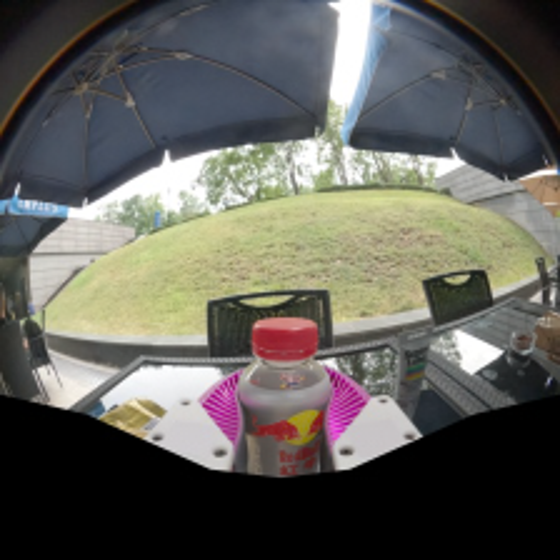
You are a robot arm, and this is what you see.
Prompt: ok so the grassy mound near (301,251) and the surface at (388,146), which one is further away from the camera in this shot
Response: The grassy mound near (301,251) sits farther back.

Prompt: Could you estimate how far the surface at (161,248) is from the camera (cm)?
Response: 417.1 centimetres from the camera.

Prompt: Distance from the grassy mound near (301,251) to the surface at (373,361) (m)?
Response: Roughly 3.098 metres.

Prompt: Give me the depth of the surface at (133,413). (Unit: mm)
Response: 278 millimetres from the camera.

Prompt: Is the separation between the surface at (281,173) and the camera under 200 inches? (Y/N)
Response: Y

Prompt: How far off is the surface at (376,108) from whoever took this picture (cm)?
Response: The depth is 116.7 centimetres.

